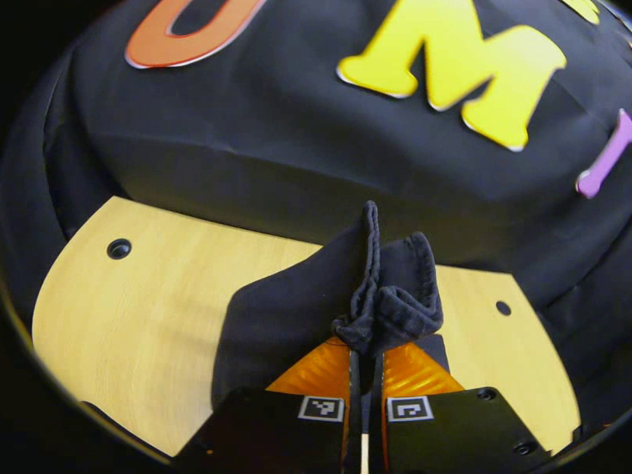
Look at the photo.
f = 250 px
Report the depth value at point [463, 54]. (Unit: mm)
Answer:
about 226 mm
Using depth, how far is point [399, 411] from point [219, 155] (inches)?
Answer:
about 19.5 in
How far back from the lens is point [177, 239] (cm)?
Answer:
about 49.0 cm
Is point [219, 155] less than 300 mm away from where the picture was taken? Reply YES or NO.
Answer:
NO
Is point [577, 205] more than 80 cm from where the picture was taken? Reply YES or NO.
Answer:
NO
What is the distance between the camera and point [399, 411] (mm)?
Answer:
about 56 mm
